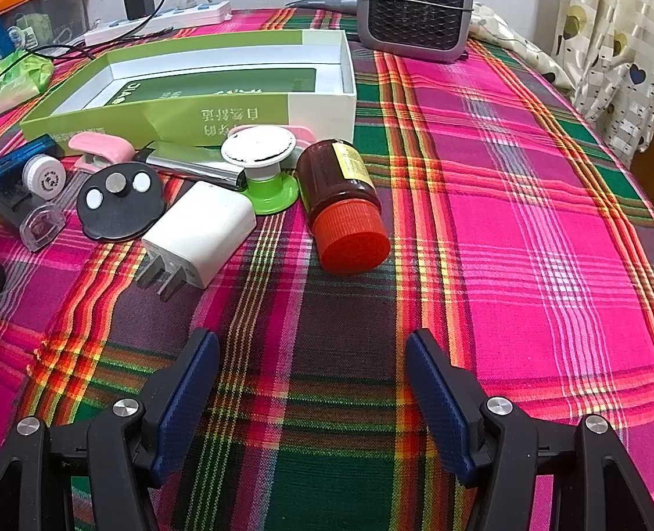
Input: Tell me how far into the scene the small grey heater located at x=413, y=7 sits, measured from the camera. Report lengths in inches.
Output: 10.7 inches
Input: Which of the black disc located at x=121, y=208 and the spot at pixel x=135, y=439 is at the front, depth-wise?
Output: the spot at pixel x=135, y=439
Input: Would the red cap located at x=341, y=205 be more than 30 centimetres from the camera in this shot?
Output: no
